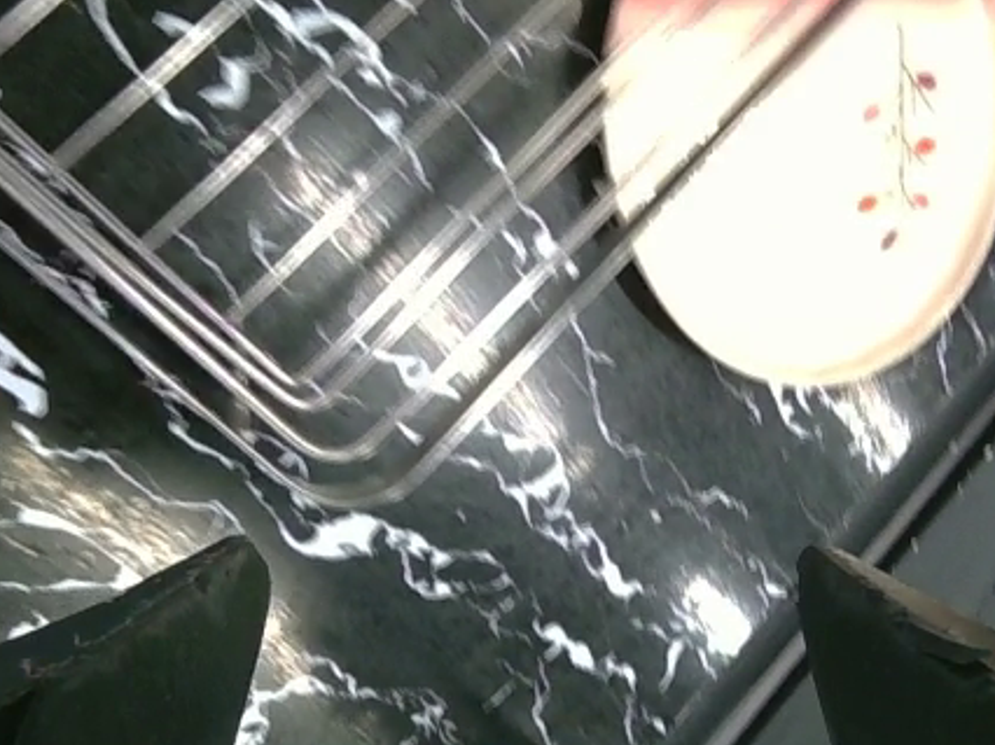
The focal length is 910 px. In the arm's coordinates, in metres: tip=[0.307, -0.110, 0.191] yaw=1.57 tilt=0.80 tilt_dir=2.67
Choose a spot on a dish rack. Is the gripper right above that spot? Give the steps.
Dish rack: at (272, 400)
Where the gripper would land: (316, 415)
Offset right in the picture ≈ -0.015 m
Offset up in the picture ≈ 0.005 m
Picture right, in the arm's axes = (cos(yaw), sin(yaw)) = (cos(1.57), sin(1.57)) = (0.001, 1.000)
Picture up, in the arm's axes = (-sin(yaw), cos(yaw)) = (-1.000, 0.001)
Move = offset right × picture right + offset up × picture up = -0.015 × (0.001, 1.000) + 0.005 × (-1.000, 0.001) = (-0.005, -0.015) m
Target = tip + move = (0.307, -0.110) + (-0.005, -0.015) = (0.302, -0.125) m
Length of the move = √((-0.005)² + (-0.015)²) = 0.016 m
Lined up (within 0.02 m)? 0.016 < 0.02, so yes
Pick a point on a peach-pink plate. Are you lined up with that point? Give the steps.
Peach-pink plate: at (827, 237)
Where the gripper would land: (316, 415)
Offset right in the picture ≈ 0.209 m
Offset up in the picture ≈ 0.066 m
Picture right, in the arm's axes = (cos(yaw), sin(yaw)) = (cos(1.57), sin(1.57)) = (0.001, 1.000)
Picture up, in the arm's axes = (-sin(yaw), cos(yaw)) = (-1.000, 0.001)
Move = offset right × picture right + offset up × picture up = 0.209 × (0.001, 1.000) + 0.066 × (-1.000, 0.001) = (-0.066, 0.209) m
Target = tip + move = (0.307, -0.110) + (-0.066, 0.209) = (0.241, 0.099) m
Length of the move = √((-0.066)² + 0.209²) = 0.219 m
Lined up (within 0.02 m)? 0.219 ≥ 0.02, so no
